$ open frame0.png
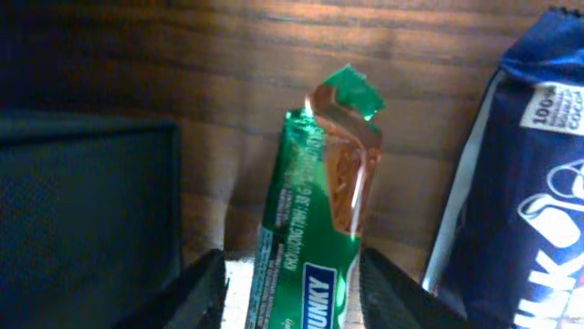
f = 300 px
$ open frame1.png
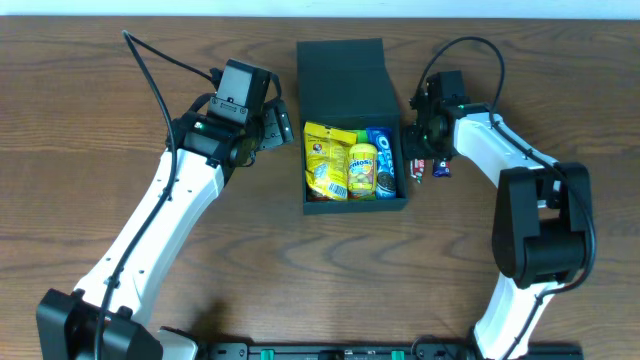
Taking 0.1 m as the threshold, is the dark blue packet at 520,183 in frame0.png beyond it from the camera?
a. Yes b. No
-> b. No
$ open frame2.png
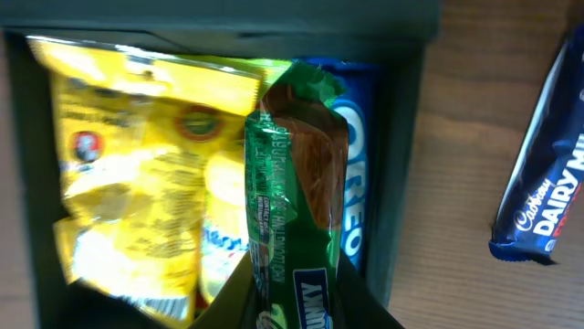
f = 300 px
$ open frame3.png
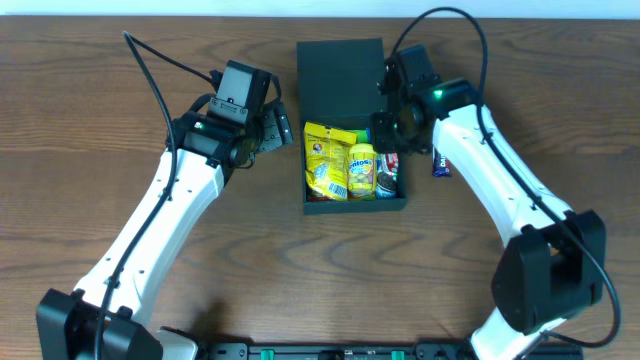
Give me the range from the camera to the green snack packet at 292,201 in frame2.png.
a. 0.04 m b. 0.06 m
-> b. 0.06 m
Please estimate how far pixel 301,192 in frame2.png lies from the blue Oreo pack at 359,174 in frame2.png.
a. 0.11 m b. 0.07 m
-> a. 0.11 m
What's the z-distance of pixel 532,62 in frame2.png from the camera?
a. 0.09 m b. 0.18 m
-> b. 0.18 m
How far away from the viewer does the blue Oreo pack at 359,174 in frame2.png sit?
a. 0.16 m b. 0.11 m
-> a. 0.16 m
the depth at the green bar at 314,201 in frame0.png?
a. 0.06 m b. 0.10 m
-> a. 0.06 m
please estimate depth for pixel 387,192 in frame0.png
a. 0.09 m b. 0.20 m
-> a. 0.09 m
